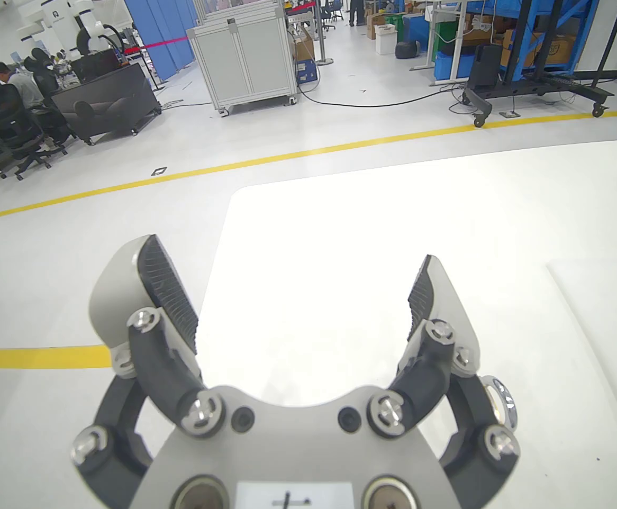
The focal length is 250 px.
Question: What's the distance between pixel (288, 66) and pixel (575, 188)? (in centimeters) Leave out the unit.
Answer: 281.1

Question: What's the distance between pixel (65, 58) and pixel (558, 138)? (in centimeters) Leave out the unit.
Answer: 473.9

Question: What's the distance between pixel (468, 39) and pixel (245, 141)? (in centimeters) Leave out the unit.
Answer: 225.9

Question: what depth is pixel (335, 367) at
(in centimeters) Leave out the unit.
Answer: 24.9

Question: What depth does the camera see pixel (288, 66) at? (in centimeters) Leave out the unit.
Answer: 242.3

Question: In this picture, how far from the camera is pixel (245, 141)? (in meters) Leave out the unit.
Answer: 2.204

